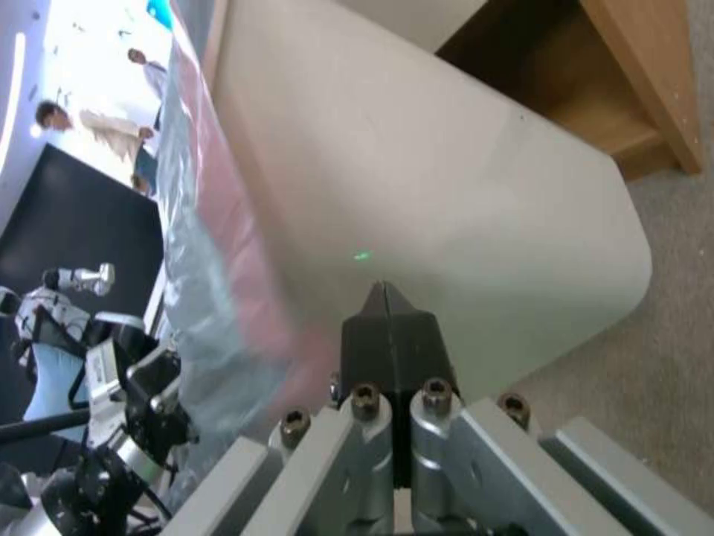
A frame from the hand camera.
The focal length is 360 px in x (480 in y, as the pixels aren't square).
Relative to the camera, the spot at (642, 147) sits at a depth of 39.4 cm.
Comparing how far the spot at (126, 26) and the spot at (509, 83) are from the camera, the nearer is the spot at (509, 83).
Of the spot at (76, 195) and the spot at (619, 422), the one farther from the camera is the spot at (76, 195).
The distance of the spot at (631, 431) from the spot at (619, 422) is about 1.1 cm.
Going straight from the spot at (76, 195) to the spot at (509, 83) covers 574.1 cm.
The z-distance from the camera to the spot at (631, 431) is 36.8 cm.
